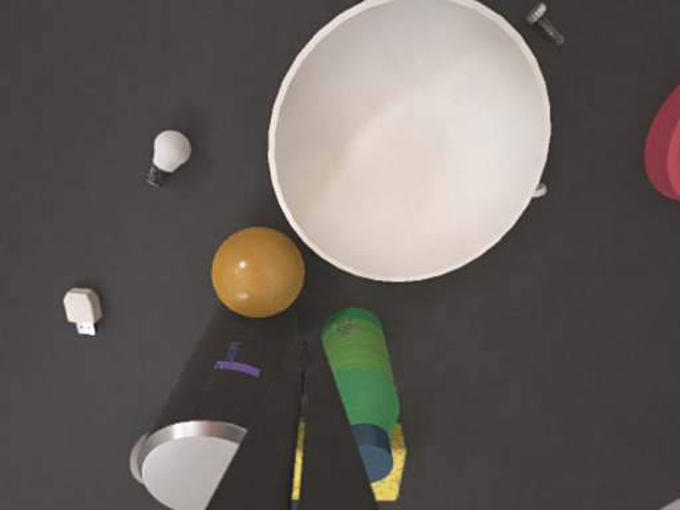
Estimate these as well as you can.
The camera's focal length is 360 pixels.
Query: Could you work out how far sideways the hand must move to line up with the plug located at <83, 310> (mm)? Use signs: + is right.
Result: -169
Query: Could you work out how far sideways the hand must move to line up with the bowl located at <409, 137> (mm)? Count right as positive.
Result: +57
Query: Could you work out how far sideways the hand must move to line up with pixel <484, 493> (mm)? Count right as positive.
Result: +164
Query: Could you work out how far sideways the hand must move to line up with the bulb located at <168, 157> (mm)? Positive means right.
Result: -84
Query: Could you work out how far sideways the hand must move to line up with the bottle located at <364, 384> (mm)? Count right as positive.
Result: +27
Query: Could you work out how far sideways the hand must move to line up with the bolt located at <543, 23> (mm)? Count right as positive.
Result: +125
